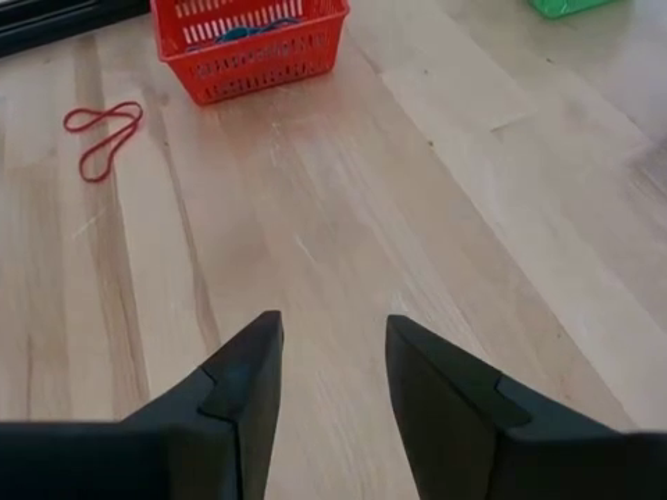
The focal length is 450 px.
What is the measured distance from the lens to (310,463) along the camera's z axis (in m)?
0.229

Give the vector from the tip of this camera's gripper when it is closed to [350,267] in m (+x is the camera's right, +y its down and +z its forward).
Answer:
(0.009, -0.008, 0.181)

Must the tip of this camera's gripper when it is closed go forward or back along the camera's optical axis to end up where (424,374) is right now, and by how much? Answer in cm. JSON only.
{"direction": "back", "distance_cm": 2.7}

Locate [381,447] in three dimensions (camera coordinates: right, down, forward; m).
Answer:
(0.024, 0.101, 0.232)

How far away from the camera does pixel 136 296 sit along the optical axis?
28.5cm

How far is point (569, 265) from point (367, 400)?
14.9 cm

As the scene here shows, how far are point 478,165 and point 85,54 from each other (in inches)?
15.68

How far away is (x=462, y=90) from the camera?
1.230 ft

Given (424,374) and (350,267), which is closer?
(424,374)

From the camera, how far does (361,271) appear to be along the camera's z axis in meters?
0.289

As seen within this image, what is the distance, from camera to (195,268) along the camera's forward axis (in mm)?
295

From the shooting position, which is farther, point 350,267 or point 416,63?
point 416,63

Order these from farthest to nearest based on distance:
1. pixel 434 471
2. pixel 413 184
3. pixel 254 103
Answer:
pixel 254 103 → pixel 413 184 → pixel 434 471

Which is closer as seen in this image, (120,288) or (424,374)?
(424,374)

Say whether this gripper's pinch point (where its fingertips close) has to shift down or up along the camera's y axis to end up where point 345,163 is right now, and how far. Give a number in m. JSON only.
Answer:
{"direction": "up", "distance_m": 0.084}

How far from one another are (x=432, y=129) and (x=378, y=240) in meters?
0.111

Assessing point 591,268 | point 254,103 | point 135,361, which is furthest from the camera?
point 254,103

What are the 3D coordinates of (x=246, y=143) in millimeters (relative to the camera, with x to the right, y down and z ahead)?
(-70, -85, 355)

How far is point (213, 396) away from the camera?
63mm

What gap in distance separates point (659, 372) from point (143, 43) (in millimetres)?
493

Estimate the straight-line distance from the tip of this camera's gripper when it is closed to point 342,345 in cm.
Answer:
15.8

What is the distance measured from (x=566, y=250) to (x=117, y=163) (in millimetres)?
332

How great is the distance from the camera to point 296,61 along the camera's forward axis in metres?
0.372

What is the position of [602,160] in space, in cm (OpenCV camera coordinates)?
(18.6, -6.2, 32.8)

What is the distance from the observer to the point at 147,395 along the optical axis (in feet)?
0.821

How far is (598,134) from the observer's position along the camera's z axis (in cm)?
34.2

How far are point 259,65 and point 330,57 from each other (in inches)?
2.43
